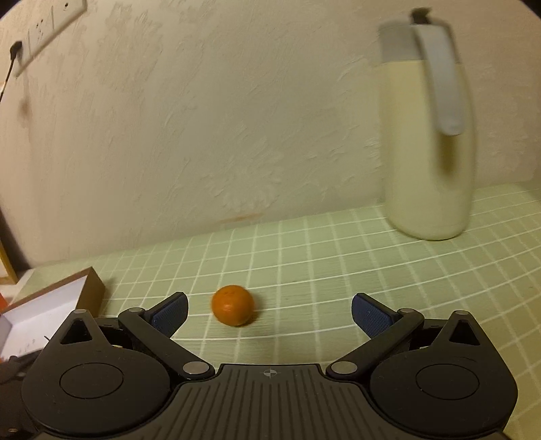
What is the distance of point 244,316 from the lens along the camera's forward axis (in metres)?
0.232

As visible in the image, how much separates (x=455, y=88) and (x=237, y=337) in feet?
1.008

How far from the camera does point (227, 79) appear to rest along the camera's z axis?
1.021 ft

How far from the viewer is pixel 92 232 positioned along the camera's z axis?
46.0 centimetres

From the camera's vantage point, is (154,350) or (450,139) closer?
(154,350)

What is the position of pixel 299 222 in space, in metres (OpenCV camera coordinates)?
(0.044, -0.017, 0.385)

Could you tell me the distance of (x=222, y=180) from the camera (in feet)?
1.301

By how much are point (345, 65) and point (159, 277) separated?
16.23 inches

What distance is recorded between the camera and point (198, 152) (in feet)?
1.223

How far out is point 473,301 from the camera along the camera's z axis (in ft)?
0.605

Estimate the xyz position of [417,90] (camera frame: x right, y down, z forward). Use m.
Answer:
(0.147, -0.143, 0.192)

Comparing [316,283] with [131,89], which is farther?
[131,89]

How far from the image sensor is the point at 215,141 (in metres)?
0.363

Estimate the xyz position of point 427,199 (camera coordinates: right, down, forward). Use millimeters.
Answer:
(180, -39, 247)

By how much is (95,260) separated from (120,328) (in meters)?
0.486

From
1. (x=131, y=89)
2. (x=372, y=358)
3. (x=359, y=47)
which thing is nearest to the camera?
(x=372, y=358)

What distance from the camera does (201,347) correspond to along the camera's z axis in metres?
0.230

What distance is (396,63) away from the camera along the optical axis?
7.80 inches

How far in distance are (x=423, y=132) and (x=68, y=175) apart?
604 millimetres

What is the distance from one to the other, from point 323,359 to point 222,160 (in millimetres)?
313

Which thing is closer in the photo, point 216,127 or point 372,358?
point 372,358

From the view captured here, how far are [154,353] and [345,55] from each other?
0.387 meters

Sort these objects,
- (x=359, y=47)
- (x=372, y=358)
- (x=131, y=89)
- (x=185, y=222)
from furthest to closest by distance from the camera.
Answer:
1. (x=185, y=222)
2. (x=131, y=89)
3. (x=359, y=47)
4. (x=372, y=358)
